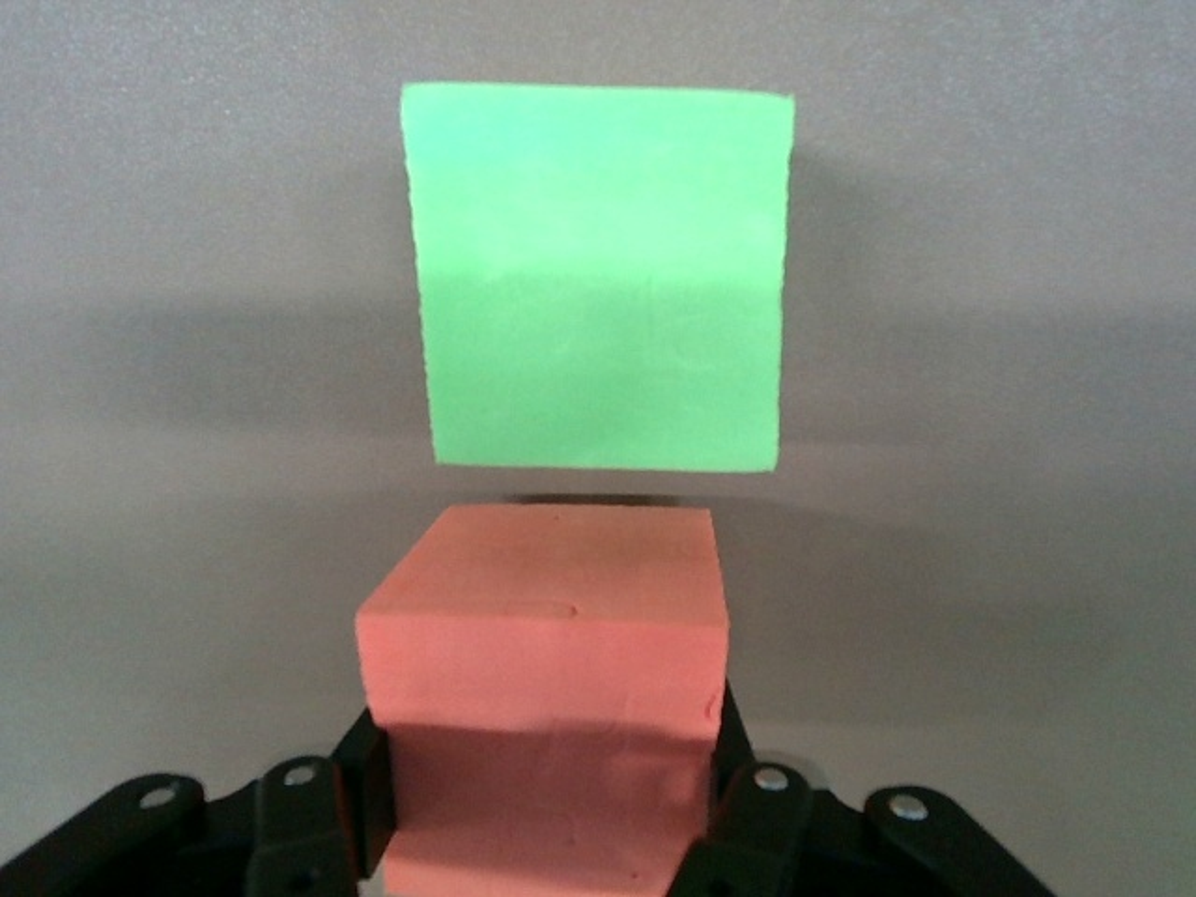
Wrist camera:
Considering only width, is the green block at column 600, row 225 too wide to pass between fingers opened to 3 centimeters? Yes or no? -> yes
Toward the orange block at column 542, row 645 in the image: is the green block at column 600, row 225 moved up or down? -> down
